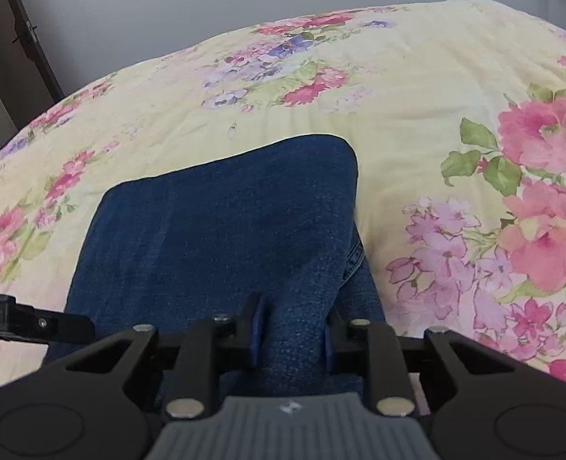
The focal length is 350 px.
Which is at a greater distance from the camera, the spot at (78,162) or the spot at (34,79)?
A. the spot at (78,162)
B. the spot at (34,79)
B

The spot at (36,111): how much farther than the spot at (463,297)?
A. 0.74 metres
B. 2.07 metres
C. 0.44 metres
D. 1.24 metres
B

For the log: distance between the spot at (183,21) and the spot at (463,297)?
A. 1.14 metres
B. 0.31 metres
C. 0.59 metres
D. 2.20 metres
D

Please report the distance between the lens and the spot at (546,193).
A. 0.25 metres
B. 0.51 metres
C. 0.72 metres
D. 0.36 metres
A

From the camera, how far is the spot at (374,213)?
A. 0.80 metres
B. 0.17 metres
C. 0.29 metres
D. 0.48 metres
C

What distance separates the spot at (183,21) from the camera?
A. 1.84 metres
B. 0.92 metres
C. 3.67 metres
A

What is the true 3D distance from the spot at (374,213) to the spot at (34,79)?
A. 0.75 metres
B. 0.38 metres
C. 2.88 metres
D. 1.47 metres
C

